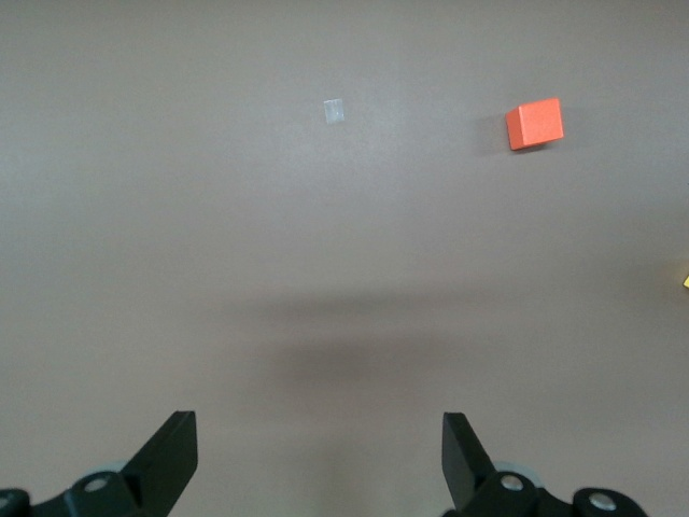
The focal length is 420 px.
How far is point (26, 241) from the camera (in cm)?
59.6
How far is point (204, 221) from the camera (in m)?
0.584
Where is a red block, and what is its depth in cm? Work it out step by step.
Location: (534, 123)
Endpoints: (530, 102), (539, 143)
Apparent size = sqrt((539 - 530)^2 + (143 - 102)^2) = 42 px
Real size ≈ 5.1 cm
Depth = focal length * real size / apparent size = 420 * 5.1 / 42 = 51.0 cm
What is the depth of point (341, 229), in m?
0.581
